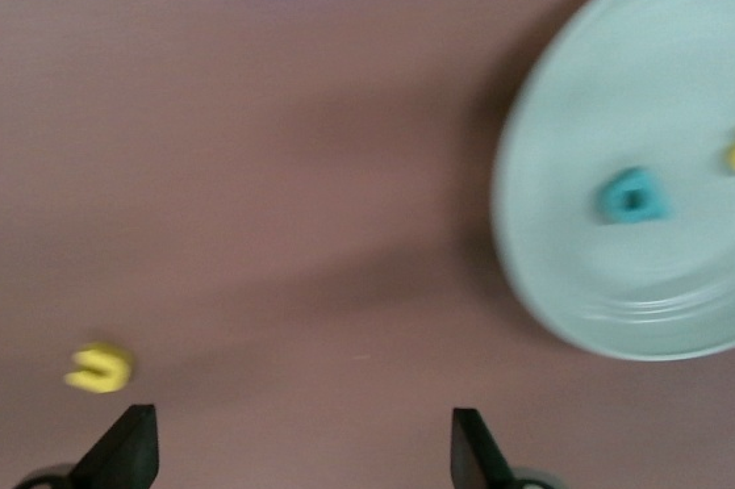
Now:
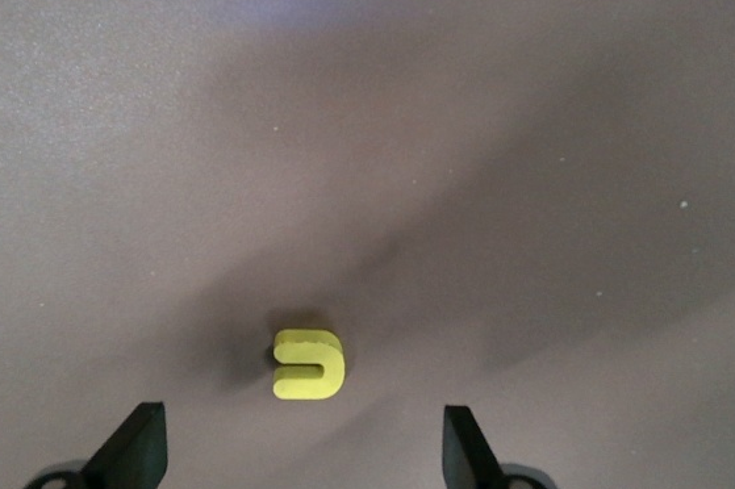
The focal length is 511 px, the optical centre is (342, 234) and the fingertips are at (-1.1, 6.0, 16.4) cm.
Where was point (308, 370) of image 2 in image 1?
[103, 371]
